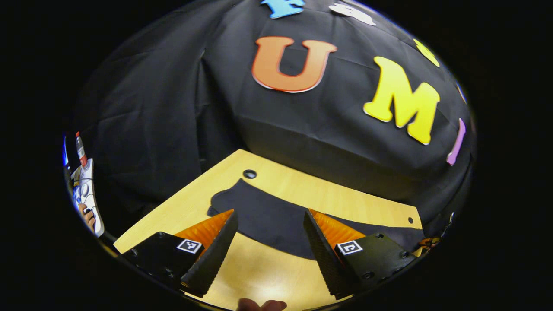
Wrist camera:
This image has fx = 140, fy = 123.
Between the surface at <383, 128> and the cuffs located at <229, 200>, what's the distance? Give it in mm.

Roughly 590 millimetres

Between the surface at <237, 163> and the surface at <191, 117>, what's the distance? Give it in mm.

Roughly 360 millimetres

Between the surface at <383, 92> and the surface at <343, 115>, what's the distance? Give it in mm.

Roughly 203 millimetres

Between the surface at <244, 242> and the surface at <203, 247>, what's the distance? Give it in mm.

Roughly 254 millimetres

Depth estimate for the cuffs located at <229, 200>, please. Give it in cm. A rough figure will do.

Roughly 37 centimetres

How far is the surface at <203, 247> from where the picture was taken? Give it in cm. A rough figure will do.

Roughly 7 centimetres

